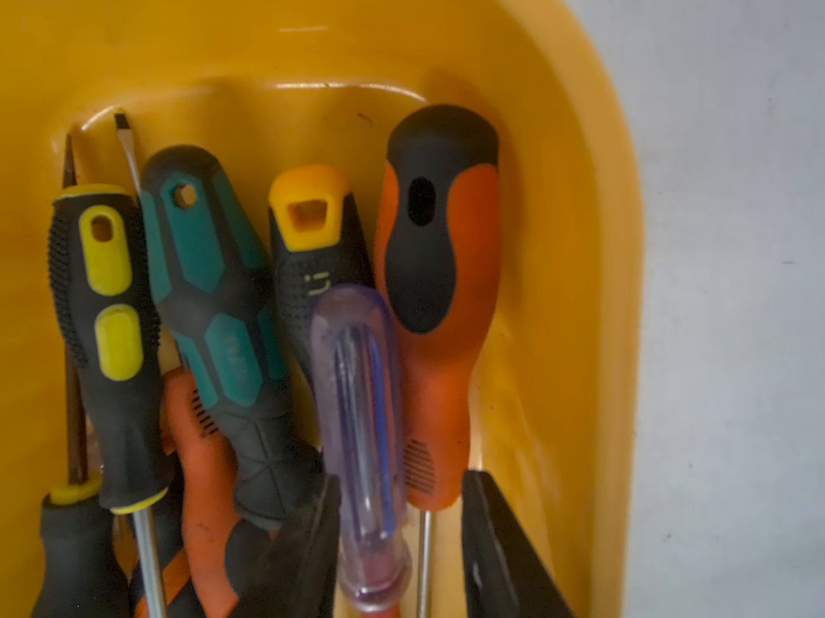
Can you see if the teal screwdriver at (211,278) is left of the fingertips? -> yes
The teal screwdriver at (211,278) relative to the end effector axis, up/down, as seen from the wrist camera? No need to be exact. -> Offset is 34 millimetres up.
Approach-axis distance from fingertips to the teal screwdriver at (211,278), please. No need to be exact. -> Close to 29 millimetres.
